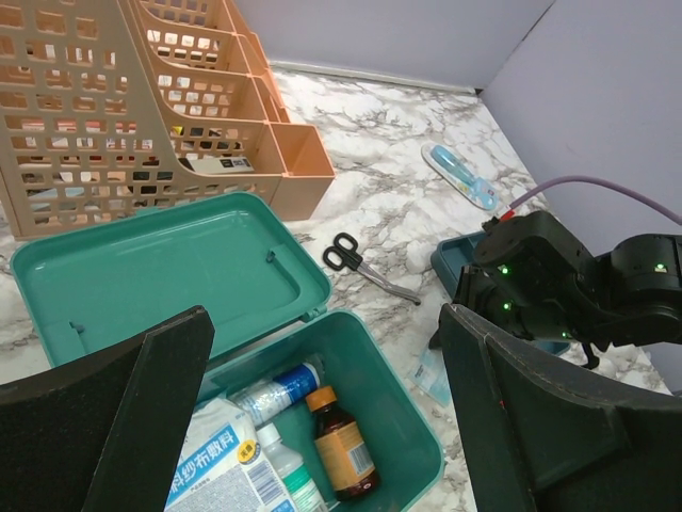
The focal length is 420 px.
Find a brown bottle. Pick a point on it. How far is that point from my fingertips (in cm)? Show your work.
Where the fingertips would meet: pixel (324, 313), depth ≈ 14.9 cm
Brown bottle: pixel (354, 475), depth ≈ 37.2 cm
Forward = object depth − fingertip depth = 37.2 − 14.9 = 22.3 cm
Right of the fingertips ≈ 1.6 cm
Down from the fingertips ≈ 17.2 cm
Distance = √(forward² + right² + down²) = √(22.3² + 1.6² + 17.2²) = 28.2 cm
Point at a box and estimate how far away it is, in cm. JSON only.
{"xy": [100, 283], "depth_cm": 33.2}
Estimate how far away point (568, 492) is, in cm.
6.9
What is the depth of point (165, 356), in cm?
11.0
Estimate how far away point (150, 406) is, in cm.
10.1
